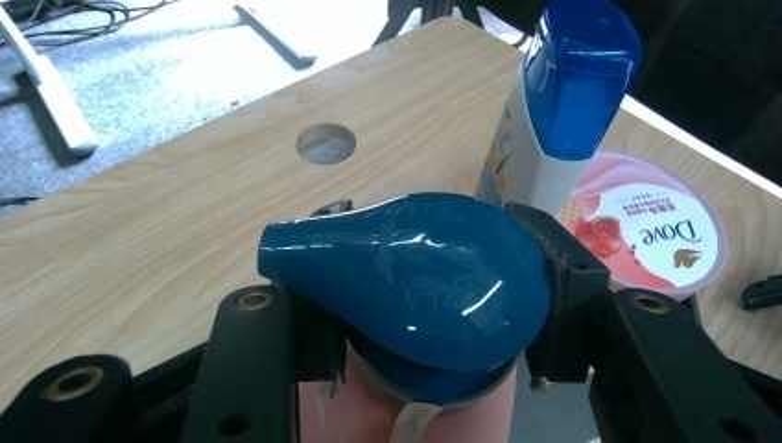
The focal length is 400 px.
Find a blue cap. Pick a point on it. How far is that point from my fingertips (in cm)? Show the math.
Where the fingertips would meet: at (425, 248), depth ≈ 11.4 cm
Blue cap: at (552, 102), depth ≈ 14.3 cm
Ahead = object depth - fingertip depth = 14.3 - 11.4 = 2.9 cm
Right of the fingertips ≈ 4.8 cm
Down from the fingertips ≈ -5.0 cm
Total distance = √(ahead² + right² + down²) = √(2.9² + 4.8² + (-5.0)²) = 7.5 cm
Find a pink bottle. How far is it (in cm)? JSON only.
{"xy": [406, 407], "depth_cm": 8.6}
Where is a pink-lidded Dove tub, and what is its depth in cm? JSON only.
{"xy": [646, 231], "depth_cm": 20.9}
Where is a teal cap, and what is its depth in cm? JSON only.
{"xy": [406, 277], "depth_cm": 7.2}
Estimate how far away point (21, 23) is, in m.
1.47
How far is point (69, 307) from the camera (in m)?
0.24
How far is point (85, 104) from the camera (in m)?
1.24
